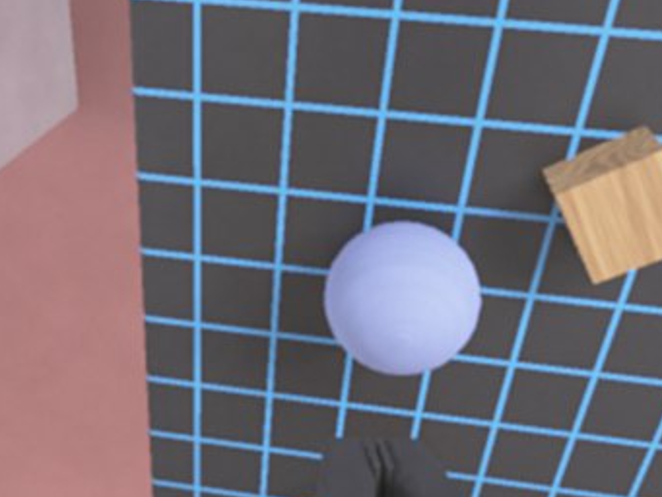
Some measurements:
Where along the depth axis is the ball at (x=402, y=298), counting from the camera? No need to be exact. 24 centimetres or so.
what is distance of the block at (x=624, y=204) to the camera
No need to be exact. It's roughly 25 centimetres from the lens.
Can you tell how far the spot at (x=387, y=129) is from the camera? No need to be exact. Estimated at 27 centimetres.
